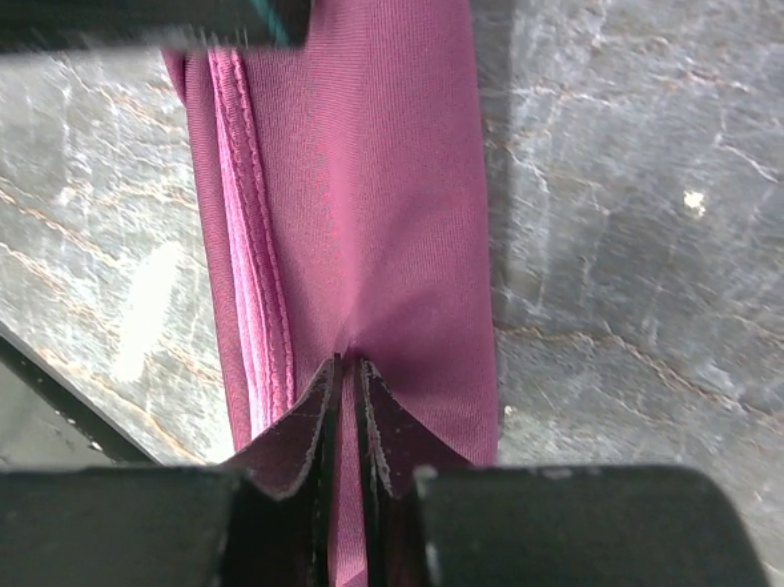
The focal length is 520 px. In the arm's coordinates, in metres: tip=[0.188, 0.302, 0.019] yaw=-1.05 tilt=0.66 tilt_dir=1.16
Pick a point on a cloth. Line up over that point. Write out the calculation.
Cloth: pixel (338, 147)
Spot straight below the gripper: (348, 373)
Error right in the image: about -0.004 m
Error up in the image: about 0.062 m
Image right, in the arm's axes = (cos(yaw), sin(yaw)) = (cos(-1.05), sin(-1.05)) = (0.498, -0.867)
Image up, in the arm's axes = (-sin(yaw), cos(yaw)) = (0.867, 0.498)
Move = error right * image right + error up * image up = -0.004 * (0.498, -0.867) + 0.062 * (0.867, 0.498) = (0.052, 0.034) m
New position = tip + move = (0.188, 0.302) + (0.052, 0.034) = (0.240, 0.336) m
Length of the move = sqrt(0.052^2 + 0.034^2) = 0.062 m
Lined up before the move (within 0.02 m)? 0.062 >= 0.02, so no
